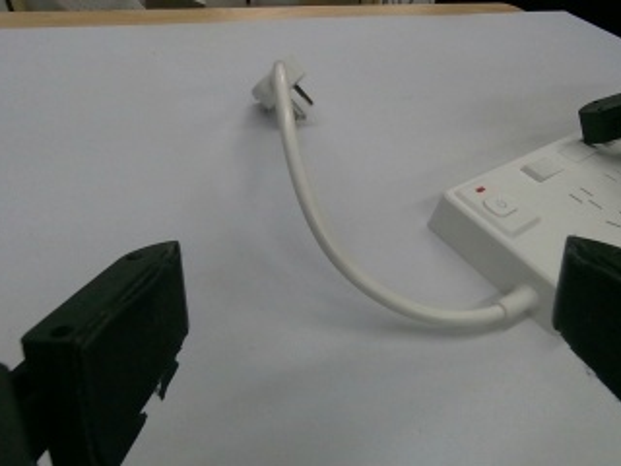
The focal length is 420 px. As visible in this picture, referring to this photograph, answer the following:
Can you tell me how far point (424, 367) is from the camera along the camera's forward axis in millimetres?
174

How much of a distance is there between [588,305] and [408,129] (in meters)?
0.248

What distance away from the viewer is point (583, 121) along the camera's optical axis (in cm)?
26.7

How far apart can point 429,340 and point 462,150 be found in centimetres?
16.7

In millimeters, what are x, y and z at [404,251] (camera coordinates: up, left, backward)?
(-10, -50, -220)

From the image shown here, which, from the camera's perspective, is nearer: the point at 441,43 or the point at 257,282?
the point at 257,282

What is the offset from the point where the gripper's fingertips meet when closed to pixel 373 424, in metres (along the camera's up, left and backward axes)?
(-0.063, -0.010, -0.042)

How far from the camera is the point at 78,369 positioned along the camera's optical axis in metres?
0.057

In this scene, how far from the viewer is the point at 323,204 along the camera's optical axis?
0.238 meters

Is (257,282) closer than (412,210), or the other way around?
(257,282)

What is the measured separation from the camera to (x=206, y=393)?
0.513 ft

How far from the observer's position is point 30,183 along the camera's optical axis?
222mm

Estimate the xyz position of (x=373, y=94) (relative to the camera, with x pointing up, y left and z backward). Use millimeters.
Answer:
(113, -52, -341)

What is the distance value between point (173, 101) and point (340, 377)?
22.3cm

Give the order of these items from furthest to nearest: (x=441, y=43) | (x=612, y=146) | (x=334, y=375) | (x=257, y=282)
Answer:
(x=441, y=43) → (x=612, y=146) → (x=257, y=282) → (x=334, y=375)

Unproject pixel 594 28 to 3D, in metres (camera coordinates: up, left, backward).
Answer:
(0.288, -0.399, -0.572)

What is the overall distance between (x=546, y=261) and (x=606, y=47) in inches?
19.14

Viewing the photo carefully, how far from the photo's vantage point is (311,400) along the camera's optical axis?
15.9 cm

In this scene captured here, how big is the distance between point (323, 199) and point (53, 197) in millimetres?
140

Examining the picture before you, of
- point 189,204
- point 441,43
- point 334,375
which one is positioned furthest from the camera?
point 441,43

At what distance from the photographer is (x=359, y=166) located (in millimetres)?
269

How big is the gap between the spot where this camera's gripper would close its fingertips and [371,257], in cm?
10.2

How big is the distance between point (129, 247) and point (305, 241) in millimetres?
84

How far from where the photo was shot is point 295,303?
0.189 m

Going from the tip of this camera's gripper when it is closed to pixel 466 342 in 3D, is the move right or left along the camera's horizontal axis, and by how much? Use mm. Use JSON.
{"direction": "right", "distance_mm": 56}

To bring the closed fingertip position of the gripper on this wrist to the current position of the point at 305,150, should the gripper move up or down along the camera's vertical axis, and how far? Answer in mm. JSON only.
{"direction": "up", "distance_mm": 61}

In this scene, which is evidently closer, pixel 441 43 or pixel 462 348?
pixel 462 348
